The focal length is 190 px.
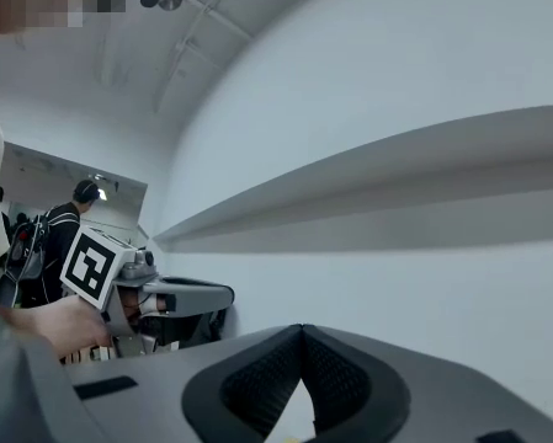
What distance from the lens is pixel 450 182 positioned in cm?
28.0

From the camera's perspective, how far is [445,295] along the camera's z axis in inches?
9.61

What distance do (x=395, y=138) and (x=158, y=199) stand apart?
2.69 meters

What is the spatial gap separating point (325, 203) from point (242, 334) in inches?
23.73

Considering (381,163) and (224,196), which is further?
(224,196)

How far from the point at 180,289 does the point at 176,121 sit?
316.1cm

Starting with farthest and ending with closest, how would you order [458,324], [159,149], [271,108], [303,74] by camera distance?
[159,149]
[271,108]
[303,74]
[458,324]

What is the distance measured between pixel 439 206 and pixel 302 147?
31.3 centimetres

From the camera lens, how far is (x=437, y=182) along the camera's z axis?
0.30 meters

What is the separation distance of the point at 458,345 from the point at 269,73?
1058 millimetres

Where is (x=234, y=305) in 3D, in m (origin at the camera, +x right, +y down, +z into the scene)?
(-0.188, 0.358, 0.756)

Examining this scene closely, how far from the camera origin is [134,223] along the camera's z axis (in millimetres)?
6403

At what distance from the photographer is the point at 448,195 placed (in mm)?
279

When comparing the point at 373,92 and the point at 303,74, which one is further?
the point at 303,74

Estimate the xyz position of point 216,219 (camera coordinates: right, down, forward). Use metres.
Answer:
(-0.295, -0.011, 0.909)

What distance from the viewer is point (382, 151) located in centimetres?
28.1

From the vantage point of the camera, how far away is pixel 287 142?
435 mm

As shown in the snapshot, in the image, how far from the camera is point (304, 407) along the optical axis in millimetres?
389

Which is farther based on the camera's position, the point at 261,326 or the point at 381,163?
the point at 261,326

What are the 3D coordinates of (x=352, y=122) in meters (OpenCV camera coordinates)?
(0.132, -0.183, 0.301)

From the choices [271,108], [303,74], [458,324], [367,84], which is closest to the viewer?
[458,324]

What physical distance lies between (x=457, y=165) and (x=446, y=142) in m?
0.10

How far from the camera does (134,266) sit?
195 millimetres
